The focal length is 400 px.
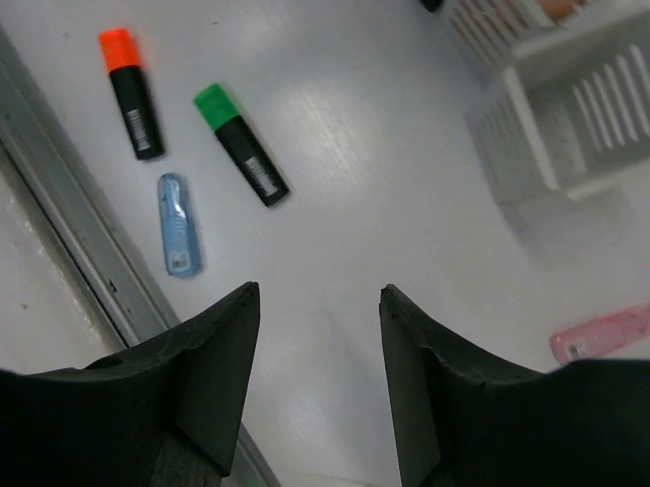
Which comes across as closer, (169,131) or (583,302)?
(583,302)

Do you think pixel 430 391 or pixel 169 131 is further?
pixel 169 131

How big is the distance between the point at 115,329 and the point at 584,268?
39.4cm

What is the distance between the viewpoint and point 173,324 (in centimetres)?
34.0

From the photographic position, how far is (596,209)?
30.7 centimetres

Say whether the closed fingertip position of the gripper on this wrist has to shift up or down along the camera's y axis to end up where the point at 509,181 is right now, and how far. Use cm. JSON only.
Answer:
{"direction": "up", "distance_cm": 5.9}

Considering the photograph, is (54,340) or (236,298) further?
(54,340)

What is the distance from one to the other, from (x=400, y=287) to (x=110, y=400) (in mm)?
282

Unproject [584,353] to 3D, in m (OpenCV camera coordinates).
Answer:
(0.190, 0.086, 0.299)

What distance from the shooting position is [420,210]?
1.043 ft

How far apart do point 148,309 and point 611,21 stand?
0.38 meters

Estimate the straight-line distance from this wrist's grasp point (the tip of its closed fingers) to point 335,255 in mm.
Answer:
176

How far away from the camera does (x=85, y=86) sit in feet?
1.10

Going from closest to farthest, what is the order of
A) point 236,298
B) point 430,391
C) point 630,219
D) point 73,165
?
point 430,391
point 236,298
point 630,219
point 73,165

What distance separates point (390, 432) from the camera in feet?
1.07

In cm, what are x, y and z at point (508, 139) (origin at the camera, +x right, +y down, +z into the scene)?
(10.6, -6.1, 24.0)

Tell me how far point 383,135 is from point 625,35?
0.526ft

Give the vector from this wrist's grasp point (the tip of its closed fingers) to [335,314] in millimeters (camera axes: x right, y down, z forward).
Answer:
(7, 41, 177)

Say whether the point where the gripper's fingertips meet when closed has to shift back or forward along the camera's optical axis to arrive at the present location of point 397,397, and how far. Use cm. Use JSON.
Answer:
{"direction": "back", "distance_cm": 4.0}

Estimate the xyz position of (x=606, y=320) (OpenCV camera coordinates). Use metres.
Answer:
(0.211, 0.061, 0.304)

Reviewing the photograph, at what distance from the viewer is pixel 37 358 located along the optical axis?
344mm

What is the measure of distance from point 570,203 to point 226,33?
1.007ft

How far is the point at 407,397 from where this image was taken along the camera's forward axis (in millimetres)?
93

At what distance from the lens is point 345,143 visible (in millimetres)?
321

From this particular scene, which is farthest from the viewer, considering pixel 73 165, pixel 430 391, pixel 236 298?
pixel 73 165

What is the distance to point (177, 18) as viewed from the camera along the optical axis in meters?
0.33

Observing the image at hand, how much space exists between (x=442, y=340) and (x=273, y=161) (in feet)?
0.86
